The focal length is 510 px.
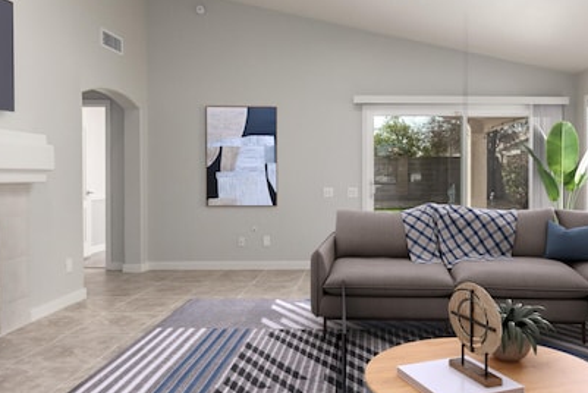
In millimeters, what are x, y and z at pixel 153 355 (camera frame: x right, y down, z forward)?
(-901, 1038, 3511)

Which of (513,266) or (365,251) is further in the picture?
(365,251)

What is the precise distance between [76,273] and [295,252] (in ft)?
7.90

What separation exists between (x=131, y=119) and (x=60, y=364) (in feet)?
11.7

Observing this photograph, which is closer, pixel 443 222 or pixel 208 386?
pixel 208 386

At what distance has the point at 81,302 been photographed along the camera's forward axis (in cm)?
501

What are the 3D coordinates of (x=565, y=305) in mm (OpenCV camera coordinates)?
(1868, 755, 3302)

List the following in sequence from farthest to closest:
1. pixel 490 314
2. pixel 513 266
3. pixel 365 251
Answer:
pixel 365 251 > pixel 513 266 > pixel 490 314

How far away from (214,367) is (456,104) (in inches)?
171

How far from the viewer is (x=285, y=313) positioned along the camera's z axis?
4.38m

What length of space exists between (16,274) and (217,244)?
253 centimetres

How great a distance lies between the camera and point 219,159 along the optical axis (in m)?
6.38

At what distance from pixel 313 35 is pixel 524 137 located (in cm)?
292

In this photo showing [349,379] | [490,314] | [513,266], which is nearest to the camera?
[490,314]

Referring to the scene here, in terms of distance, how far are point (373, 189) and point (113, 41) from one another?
3.34 m

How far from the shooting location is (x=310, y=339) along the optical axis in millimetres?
3661

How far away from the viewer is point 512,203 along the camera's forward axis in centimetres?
606

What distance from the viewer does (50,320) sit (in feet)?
14.6

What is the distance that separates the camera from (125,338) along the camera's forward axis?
3926 mm

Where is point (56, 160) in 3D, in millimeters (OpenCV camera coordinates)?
(-2031, -320, 4700)

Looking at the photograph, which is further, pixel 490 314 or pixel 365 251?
pixel 365 251

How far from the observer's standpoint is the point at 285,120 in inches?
247

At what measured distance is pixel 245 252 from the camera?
644 centimetres
